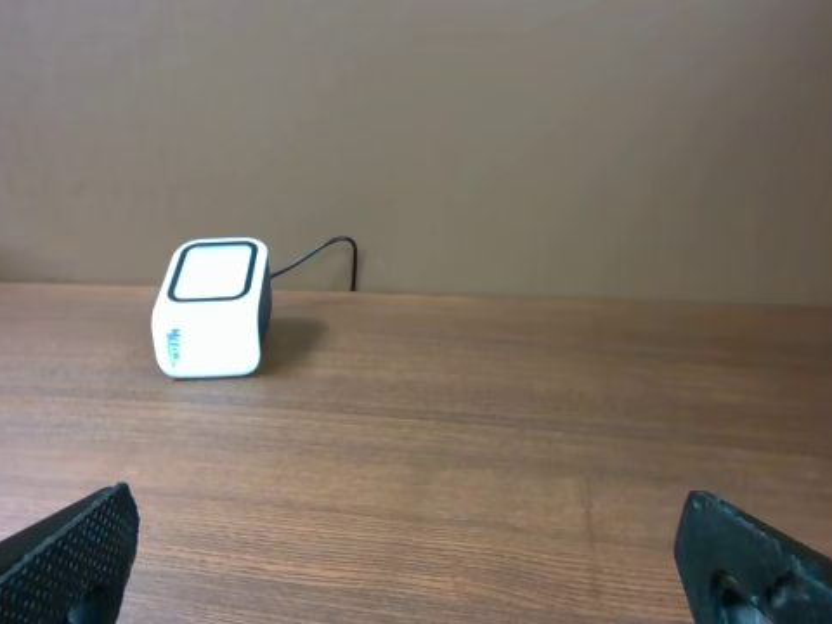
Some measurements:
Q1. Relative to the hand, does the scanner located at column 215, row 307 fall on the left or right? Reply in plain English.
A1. Horizontally, the scanner located at column 215, row 307 is offset from the gripper to the left.

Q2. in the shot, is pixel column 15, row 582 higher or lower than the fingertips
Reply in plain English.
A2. Pixel column 15, row 582 is lower in the shot.

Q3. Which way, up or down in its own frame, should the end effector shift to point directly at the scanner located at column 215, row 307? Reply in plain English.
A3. In the end effector's frame, pointing straight at the scanner located at column 215, row 307 requires the gripper to move down.

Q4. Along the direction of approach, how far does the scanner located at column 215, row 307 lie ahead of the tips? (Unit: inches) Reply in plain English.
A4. The remaining forward travel before the fingers are even with the scanner located at column 215, row 307 is 13.9 in.

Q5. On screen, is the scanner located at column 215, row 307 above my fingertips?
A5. Yes.

